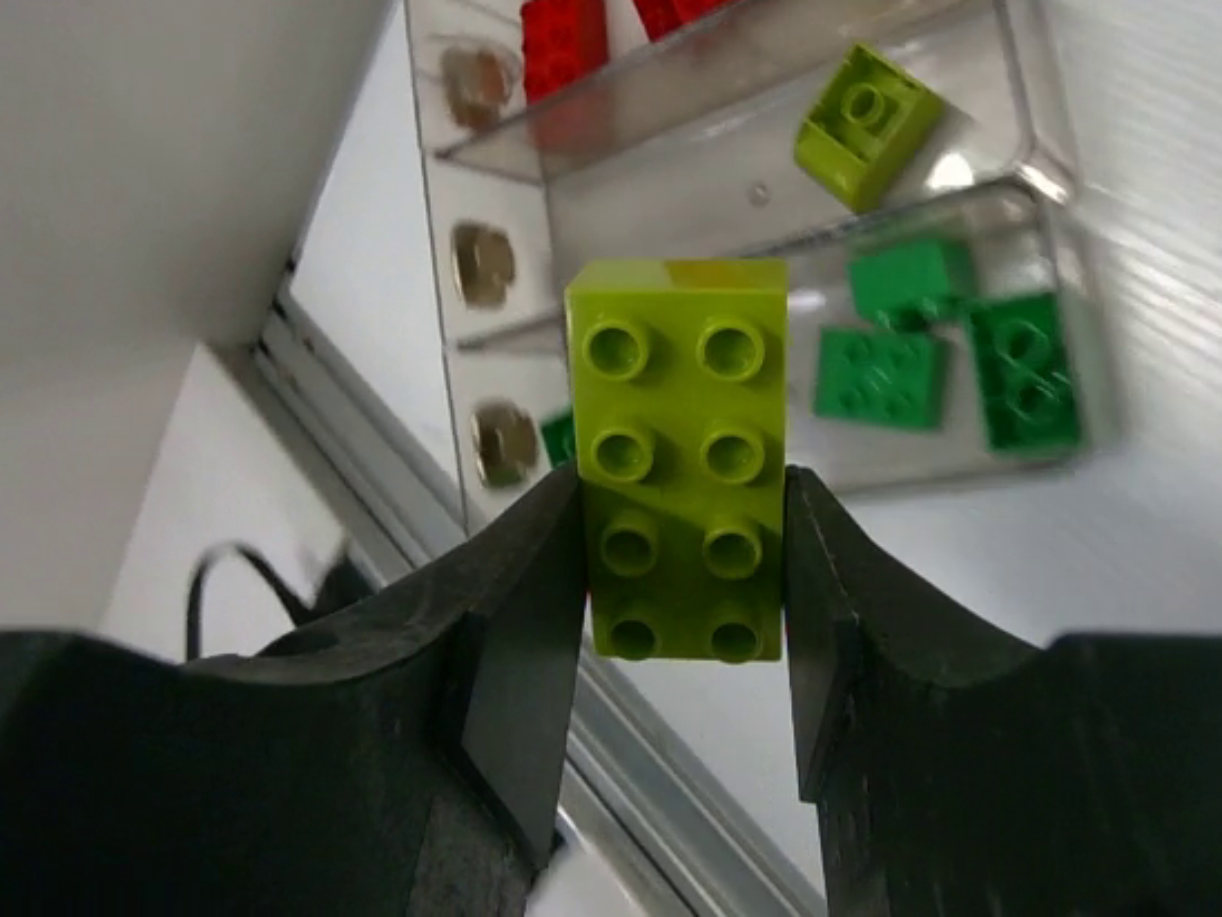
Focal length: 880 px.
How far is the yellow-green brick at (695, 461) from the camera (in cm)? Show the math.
True span ≈ 3.1 cm
Edge pixels: (576, 461), (783, 461)
Span in pixels = 783 − 576 = 207 px
Depth = focal length × true span / span in pixels = 880 × 3.1 / 207 = 13.2 cm
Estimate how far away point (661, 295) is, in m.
0.122
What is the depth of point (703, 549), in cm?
13.3
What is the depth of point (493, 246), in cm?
37.0
